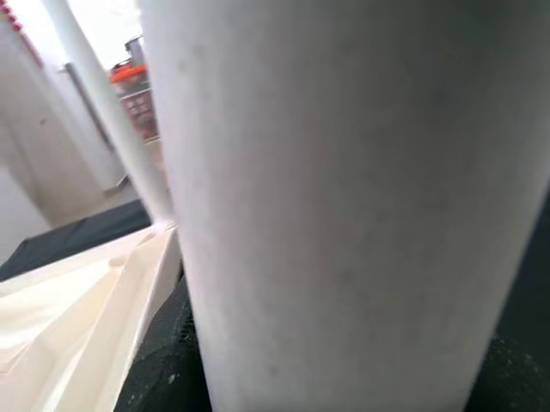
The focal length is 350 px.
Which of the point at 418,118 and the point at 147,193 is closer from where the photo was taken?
the point at 418,118

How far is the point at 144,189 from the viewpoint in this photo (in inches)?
16.92

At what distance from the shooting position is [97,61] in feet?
1.217

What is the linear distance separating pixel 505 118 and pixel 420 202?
0.017 metres

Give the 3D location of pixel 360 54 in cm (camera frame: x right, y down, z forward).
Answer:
(1.2, -2.0, 4.7)

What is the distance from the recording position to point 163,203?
17.40 inches

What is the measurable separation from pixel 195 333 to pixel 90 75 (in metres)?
0.387

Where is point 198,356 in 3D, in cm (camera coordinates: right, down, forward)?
(-1.5, 3.0, 6.7)

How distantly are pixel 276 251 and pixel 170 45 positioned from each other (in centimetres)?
3.6

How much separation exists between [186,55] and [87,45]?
384mm

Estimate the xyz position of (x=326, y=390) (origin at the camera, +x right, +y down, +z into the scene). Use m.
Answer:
(0.009, 0.033, 0.061)

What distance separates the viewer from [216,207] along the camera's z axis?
0.188 feet

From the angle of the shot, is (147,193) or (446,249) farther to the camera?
(147,193)

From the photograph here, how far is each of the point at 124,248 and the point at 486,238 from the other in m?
0.455

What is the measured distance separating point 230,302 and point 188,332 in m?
0.014

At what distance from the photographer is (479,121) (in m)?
0.049

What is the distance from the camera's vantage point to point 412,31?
4.6 centimetres

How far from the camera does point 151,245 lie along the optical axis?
0.431 m

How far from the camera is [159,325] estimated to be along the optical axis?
70mm

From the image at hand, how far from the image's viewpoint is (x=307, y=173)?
0.051 metres
